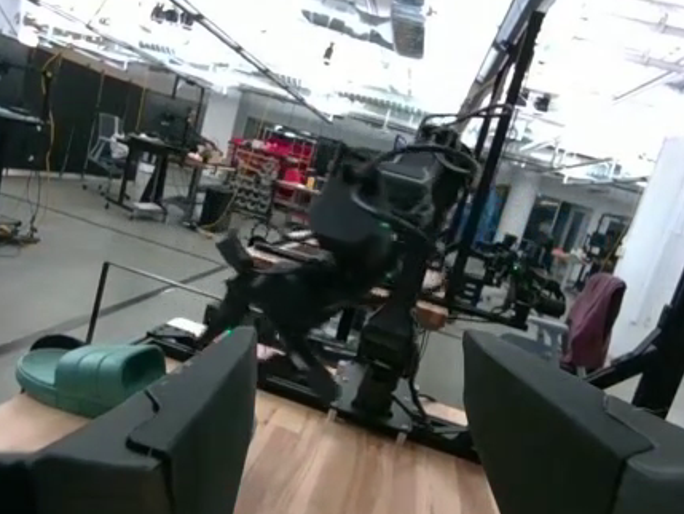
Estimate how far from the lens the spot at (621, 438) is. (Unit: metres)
0.06

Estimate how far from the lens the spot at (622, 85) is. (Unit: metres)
4.66

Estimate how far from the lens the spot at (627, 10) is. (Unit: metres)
4.07

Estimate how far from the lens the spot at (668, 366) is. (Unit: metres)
0.69

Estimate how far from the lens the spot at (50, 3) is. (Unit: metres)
4.83

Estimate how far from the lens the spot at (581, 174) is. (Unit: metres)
4.86

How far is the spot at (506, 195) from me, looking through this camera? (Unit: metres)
4.93

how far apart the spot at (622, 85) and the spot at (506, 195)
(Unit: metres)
1.36

